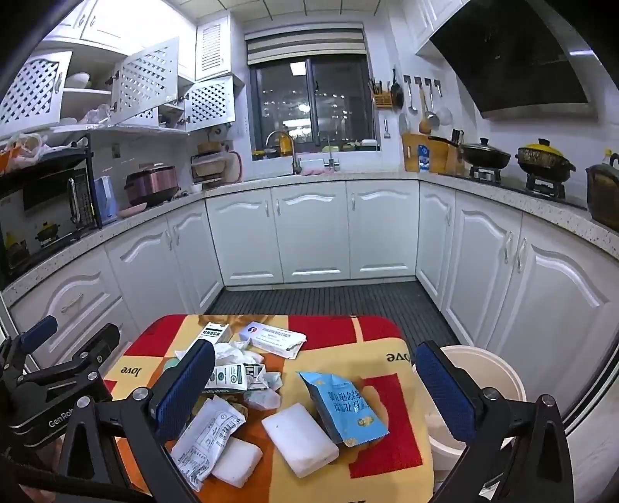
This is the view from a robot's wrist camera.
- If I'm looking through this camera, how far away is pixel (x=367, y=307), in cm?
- 138.7 centimetres
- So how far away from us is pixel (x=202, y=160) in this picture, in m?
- 1.588 metres
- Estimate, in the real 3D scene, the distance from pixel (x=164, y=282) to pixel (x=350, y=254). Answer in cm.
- 111.3 centimetres
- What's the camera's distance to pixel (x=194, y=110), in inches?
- 51.1 inches
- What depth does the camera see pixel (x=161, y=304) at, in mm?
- 956 millimetres
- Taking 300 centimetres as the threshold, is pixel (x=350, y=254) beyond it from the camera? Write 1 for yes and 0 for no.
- 0
